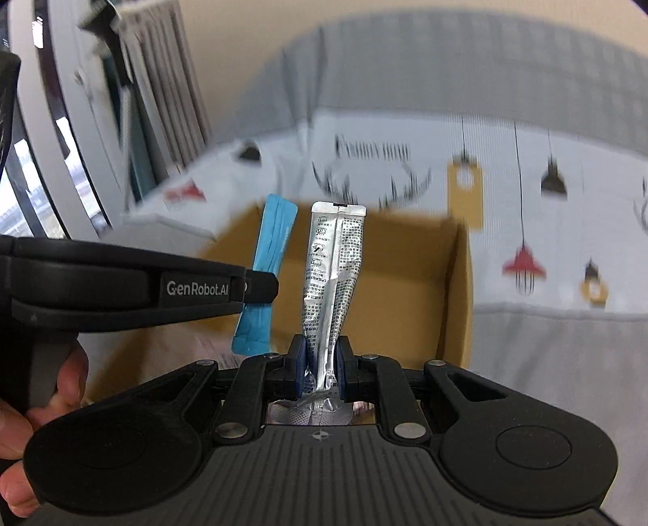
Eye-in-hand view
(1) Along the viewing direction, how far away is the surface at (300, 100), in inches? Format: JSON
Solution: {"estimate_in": 20.2}
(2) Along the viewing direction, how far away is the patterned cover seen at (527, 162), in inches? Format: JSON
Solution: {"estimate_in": 15.4}
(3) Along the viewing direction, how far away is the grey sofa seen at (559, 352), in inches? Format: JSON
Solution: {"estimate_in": 11.3}
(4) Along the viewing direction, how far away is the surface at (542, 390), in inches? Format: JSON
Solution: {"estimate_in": 10.2}
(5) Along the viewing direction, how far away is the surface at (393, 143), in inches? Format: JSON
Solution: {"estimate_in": 17.9}
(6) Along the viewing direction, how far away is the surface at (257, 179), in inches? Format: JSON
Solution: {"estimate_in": 18.3}
